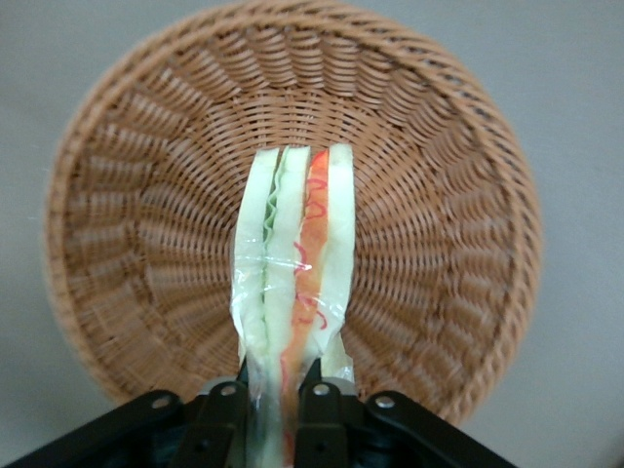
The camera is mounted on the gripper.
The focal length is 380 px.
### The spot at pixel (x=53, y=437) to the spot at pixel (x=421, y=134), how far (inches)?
~15.0 inches.

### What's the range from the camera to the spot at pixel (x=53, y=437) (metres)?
~0.319 metres.

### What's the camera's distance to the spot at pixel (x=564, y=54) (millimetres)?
~243 millimetres.

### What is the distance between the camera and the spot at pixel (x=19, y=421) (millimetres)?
~316 millimetres.

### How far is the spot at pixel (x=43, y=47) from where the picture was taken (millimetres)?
~254 millimetres.

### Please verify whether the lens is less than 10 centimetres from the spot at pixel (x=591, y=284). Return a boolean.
False

